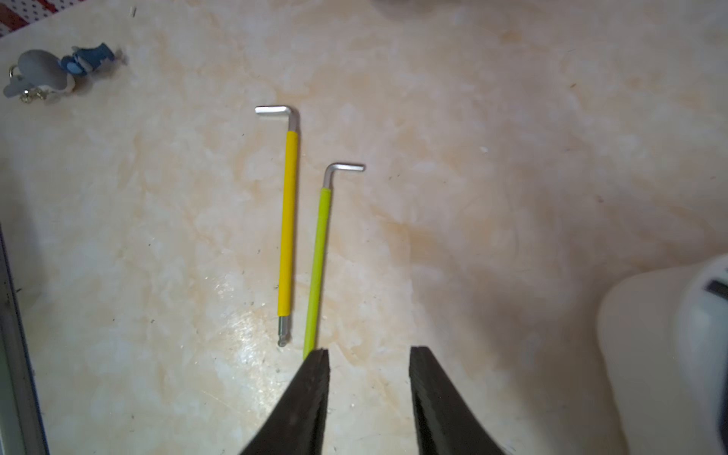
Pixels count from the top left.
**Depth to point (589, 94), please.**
Close to 9.0 in.

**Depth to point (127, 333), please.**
Close to 7.6 in.

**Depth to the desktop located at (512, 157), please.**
Close to 8.6 in.

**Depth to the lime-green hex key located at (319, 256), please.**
Close to 7.8 in.

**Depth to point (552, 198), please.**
Close to 8.2 in.

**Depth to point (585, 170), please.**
Close to 8.4 in.

